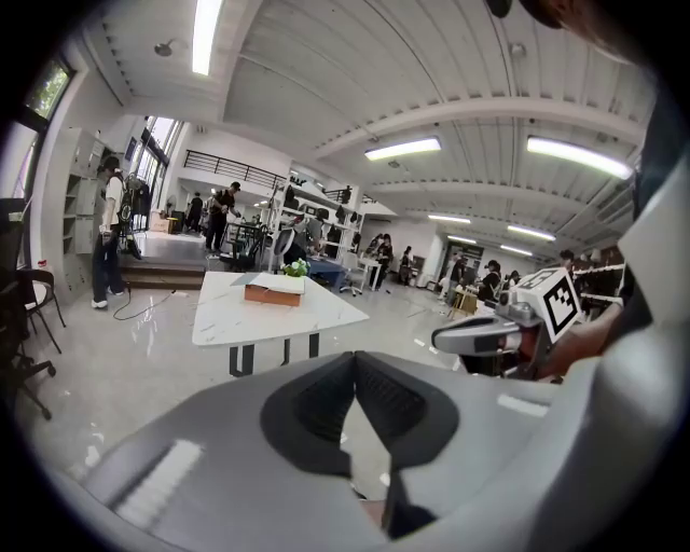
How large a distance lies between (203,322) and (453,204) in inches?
208.25

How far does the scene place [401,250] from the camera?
5.943m

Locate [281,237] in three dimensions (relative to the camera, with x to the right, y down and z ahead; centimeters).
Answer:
(-98.1, -54.5, 226.7)

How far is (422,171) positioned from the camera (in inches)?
112.81

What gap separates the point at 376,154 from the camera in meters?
2.205

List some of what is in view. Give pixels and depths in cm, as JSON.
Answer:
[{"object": "notebook", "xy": [280, 283], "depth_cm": 69.3}]

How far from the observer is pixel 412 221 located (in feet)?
18.874

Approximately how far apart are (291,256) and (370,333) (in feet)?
5.215

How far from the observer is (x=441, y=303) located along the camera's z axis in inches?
184.20

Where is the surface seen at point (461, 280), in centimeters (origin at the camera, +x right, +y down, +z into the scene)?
(341.2, 18.9, 431.2)

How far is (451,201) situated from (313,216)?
11.935 ft

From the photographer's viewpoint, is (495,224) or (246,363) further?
(495,224)

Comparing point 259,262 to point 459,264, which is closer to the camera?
point 259,262

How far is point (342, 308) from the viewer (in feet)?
2.691

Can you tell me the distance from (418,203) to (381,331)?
432.7 cm

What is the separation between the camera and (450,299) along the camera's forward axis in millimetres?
4429

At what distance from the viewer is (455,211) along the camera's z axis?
171.28 inches

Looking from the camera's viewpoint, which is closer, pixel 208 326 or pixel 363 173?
pixel 208 326
